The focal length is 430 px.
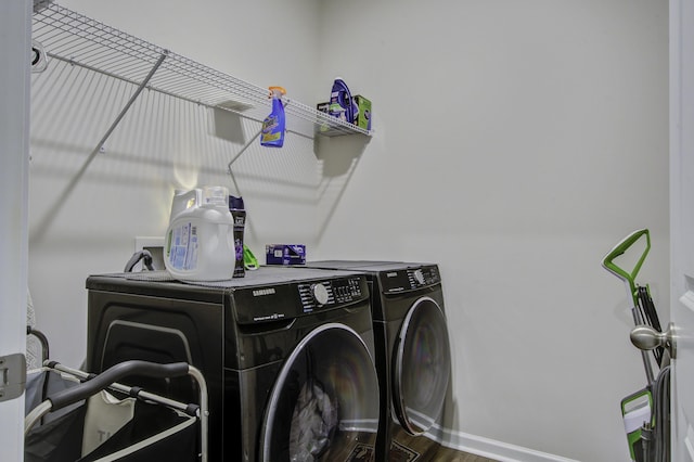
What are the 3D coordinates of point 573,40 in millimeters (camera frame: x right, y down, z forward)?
(997, -840, 1893)

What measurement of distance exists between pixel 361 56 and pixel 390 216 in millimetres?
942

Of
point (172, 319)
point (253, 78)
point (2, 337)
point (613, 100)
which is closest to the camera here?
point (2, 337)

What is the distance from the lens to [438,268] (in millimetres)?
2182

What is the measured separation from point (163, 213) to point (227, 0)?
1.06 metres

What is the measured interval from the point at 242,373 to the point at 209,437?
0.19 m

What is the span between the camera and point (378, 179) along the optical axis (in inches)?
94.1

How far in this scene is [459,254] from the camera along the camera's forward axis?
2.15 m

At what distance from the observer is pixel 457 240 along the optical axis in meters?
2.15

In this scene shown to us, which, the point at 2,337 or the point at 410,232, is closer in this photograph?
the point at 2,337

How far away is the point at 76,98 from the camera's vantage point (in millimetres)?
1458

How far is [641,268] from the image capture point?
1724 mm

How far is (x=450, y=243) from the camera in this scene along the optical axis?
2172mm

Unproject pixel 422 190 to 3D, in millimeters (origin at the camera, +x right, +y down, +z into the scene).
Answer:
(396, -214, 2254)

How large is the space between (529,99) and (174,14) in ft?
5.24

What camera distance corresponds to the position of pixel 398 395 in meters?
1.56

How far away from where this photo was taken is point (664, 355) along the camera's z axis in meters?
1.25

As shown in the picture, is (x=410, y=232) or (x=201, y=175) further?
(x=410, y=232)

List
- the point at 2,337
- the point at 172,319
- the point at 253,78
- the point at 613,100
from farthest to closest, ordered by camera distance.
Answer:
the point at 253,78 > the point at 613,100 > the point at 172,319 > the point at 2,337

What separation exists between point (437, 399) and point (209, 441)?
3.78 feet

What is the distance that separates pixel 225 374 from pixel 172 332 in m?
0.22

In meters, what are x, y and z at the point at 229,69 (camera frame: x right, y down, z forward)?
(-0.55, -0.76, 2.01)
